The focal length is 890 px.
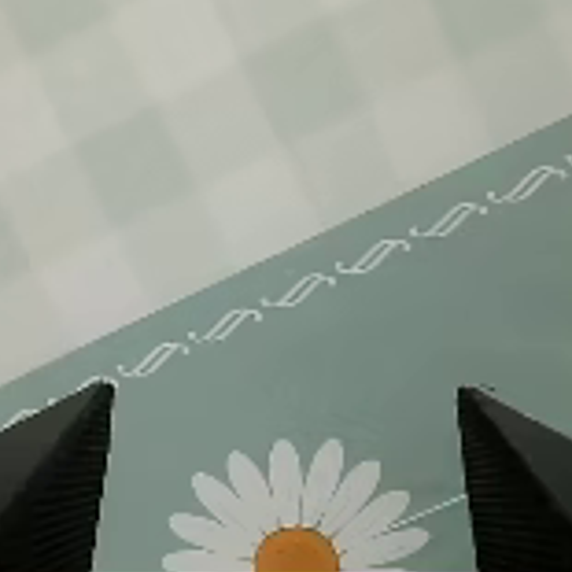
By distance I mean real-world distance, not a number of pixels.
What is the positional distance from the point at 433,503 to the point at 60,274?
0.621 ft

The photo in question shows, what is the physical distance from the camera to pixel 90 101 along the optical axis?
0.365 metres

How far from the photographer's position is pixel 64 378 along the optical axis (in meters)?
0.387

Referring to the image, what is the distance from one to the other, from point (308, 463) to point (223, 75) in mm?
169

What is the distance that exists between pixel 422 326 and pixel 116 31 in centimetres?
17.6

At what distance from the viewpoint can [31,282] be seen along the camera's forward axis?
0.380 meters

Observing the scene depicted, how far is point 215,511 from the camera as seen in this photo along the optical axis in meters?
0.394

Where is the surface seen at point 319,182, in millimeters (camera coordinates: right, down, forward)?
(14, -43, 368)

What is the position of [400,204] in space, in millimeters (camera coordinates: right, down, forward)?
(47, -34, 367)

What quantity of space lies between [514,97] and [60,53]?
7.31 inches

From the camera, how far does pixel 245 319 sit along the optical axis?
379 millimetres

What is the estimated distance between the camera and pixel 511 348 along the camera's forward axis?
0.375 metres

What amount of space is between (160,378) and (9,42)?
153mm

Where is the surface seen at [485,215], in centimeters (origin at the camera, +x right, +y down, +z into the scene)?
(8.2, -2.9, 36.6)

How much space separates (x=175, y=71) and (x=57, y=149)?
5.9 centimetres

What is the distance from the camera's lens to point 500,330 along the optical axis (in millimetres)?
374

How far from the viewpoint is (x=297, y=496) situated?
390mm

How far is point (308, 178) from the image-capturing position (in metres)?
0.367
